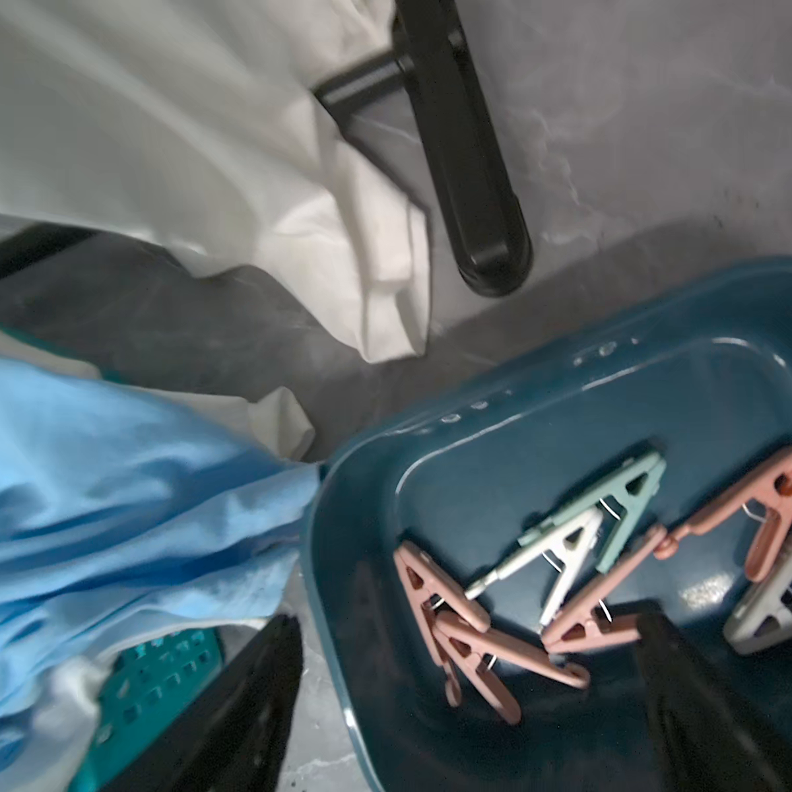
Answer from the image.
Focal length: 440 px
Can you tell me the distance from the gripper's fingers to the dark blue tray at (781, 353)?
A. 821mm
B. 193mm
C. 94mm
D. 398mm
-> B
